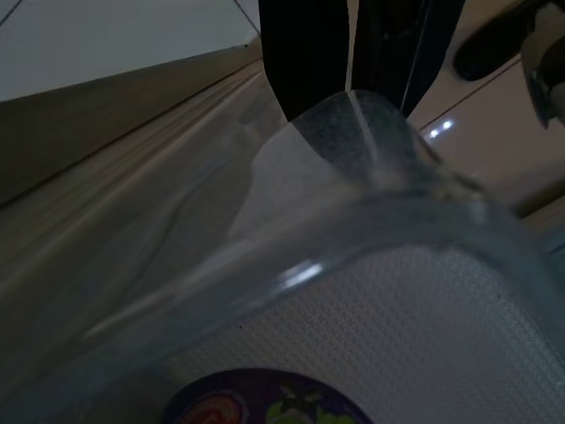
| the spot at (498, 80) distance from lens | 595 mm. |
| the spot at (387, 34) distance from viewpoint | 65 mm. |
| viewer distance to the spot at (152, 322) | 65 mm. |
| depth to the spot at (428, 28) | 64 mm. |
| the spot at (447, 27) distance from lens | 65 mm. |
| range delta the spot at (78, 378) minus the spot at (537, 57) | -250 mm. |
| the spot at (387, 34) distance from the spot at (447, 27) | 10 mm. |
